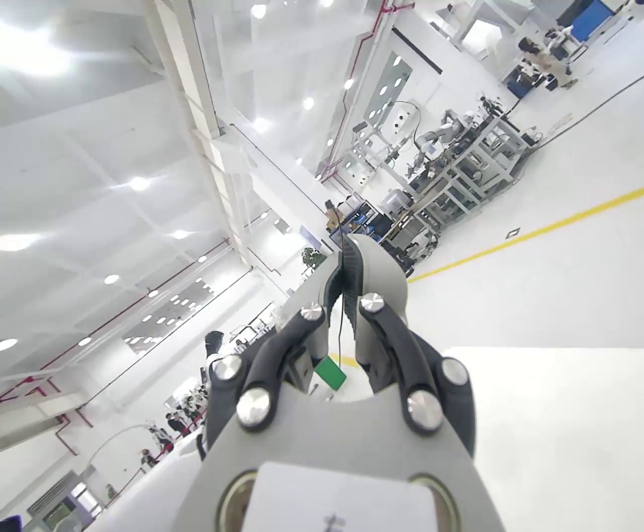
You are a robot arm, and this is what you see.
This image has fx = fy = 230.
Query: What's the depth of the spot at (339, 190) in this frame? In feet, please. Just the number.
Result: 21.9
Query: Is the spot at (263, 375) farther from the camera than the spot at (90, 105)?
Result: No.
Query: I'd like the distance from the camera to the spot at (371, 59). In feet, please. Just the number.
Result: 17.7
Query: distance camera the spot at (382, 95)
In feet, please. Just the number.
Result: 19.2
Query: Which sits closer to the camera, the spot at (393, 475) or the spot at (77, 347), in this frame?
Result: spot at (393, 475)
